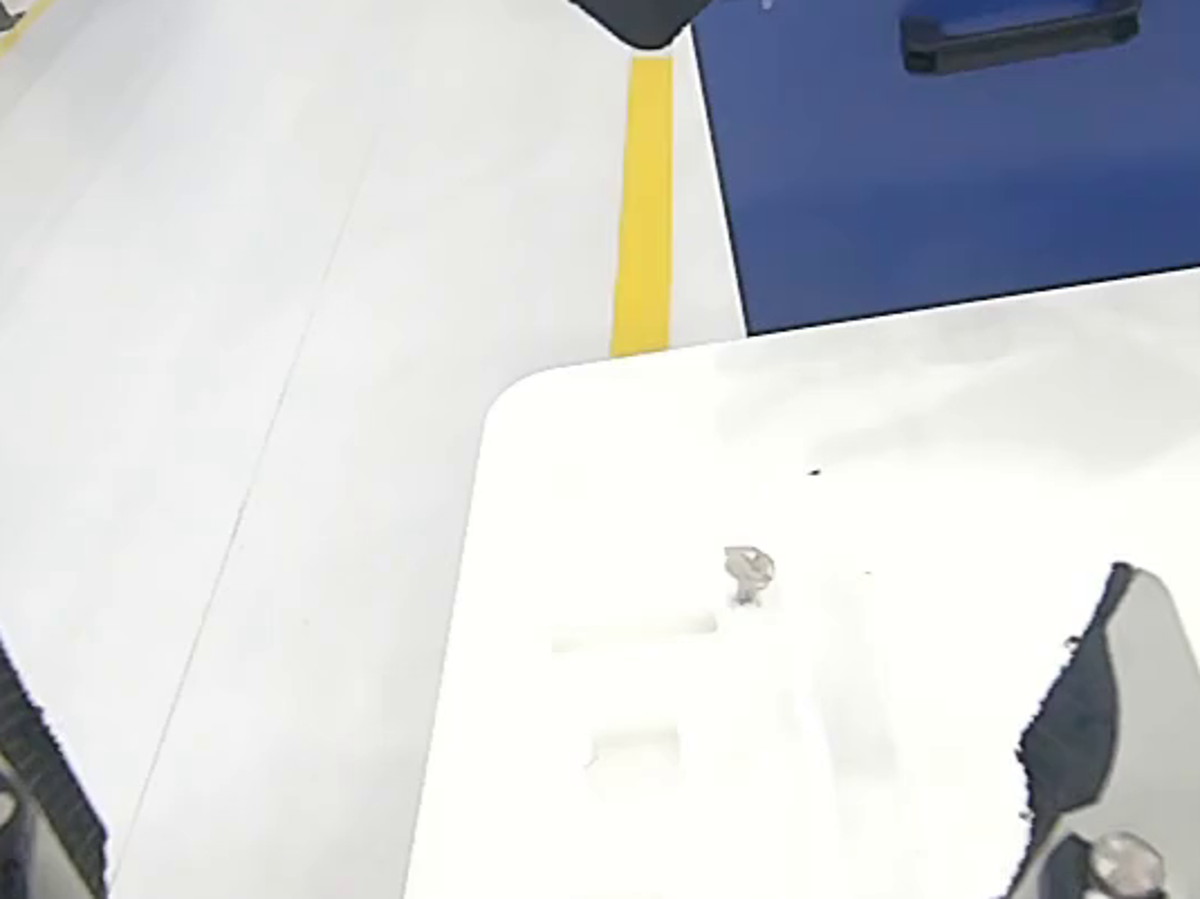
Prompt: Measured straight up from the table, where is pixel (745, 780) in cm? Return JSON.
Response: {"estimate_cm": 3.5}

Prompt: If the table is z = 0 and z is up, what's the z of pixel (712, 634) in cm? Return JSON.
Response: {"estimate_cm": 3.2}

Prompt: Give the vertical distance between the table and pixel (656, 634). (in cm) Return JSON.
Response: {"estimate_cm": 3.1}

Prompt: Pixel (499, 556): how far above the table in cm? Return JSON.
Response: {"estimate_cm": 3.8}

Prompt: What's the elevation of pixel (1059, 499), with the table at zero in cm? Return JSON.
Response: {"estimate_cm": 0.0}

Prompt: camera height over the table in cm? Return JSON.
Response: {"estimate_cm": 50.9}

